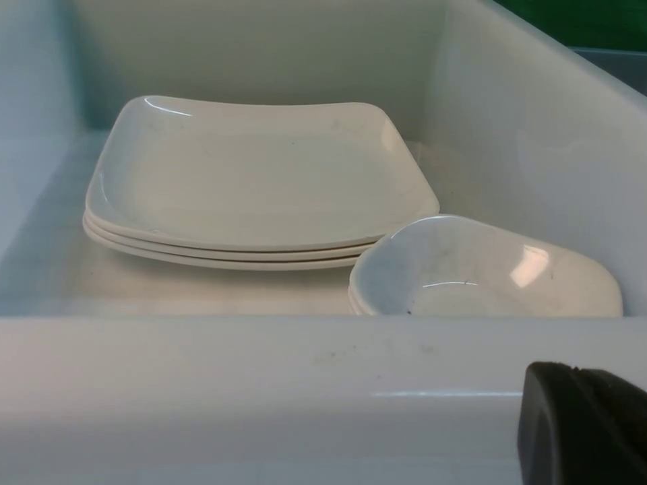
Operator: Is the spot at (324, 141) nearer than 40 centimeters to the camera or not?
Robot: no
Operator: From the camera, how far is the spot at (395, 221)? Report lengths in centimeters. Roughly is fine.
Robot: about 43 centimeters
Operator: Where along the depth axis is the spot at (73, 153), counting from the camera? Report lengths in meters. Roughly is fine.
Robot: about 0.54 meters
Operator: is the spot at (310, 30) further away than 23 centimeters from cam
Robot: yes
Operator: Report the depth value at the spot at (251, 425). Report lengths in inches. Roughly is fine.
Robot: about 5 inches
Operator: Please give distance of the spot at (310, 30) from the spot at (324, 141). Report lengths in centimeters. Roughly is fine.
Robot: about 11 centimeters
